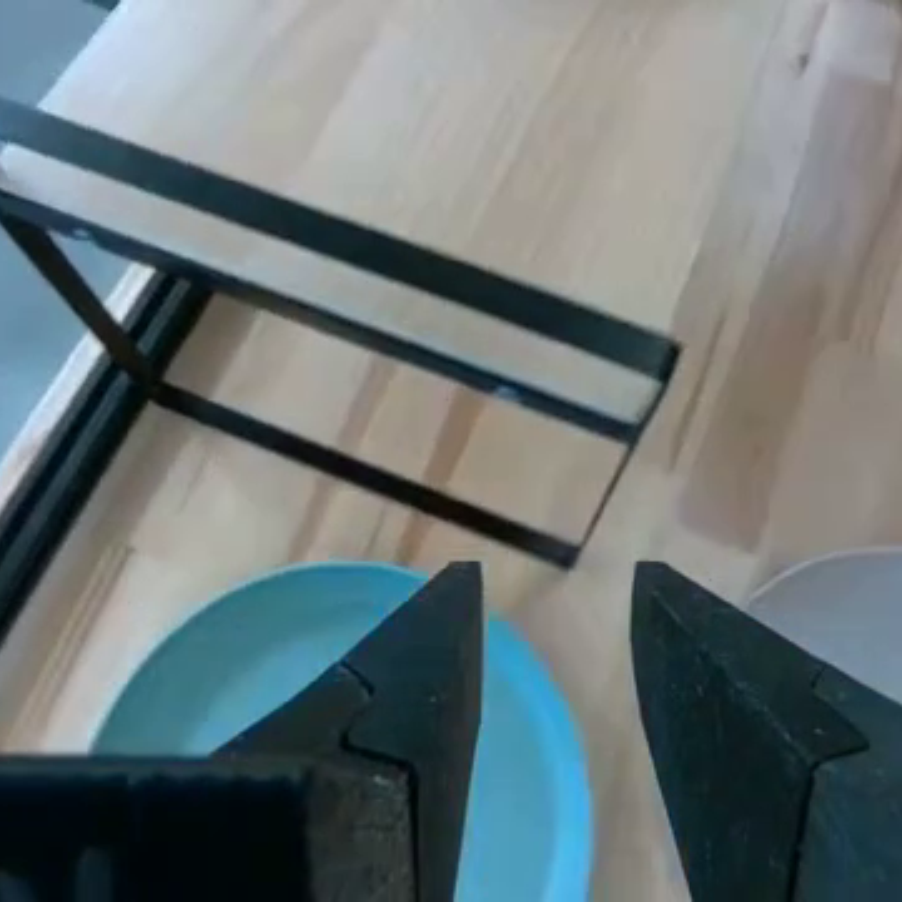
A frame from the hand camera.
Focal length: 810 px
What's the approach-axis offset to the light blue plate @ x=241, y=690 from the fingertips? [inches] 6.8 in
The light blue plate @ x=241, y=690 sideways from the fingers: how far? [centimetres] left 11.0 cm
